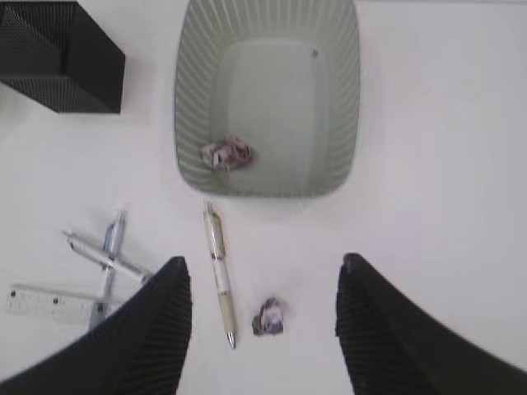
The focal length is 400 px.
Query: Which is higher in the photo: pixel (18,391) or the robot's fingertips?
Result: the robot's fingertips
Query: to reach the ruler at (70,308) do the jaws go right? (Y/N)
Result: N
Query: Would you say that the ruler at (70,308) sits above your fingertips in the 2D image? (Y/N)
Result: N
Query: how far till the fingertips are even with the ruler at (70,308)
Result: around 0.228 metres
